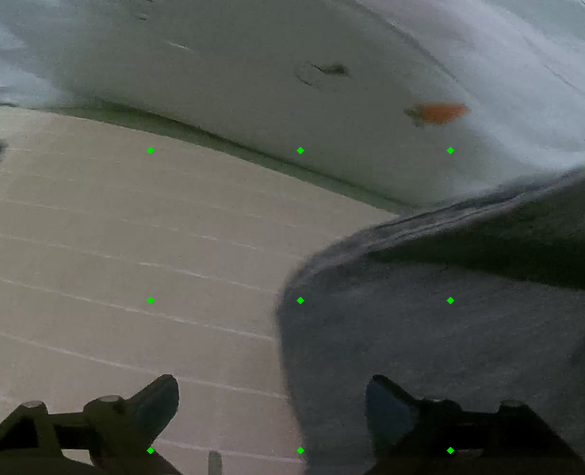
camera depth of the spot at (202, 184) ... 370 millimetres.
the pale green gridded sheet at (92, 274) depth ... 247 millimetres.
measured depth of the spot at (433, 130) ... 369 millimetres.
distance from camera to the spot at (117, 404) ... 83 millimetres.
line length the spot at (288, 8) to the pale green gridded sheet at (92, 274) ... 300 millimetres.
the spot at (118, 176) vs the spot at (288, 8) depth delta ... 47 millimetres.
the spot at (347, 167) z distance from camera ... 444 millimetres.
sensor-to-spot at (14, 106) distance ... 391 millimetres.
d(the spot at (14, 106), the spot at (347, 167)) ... 510 millimetres.
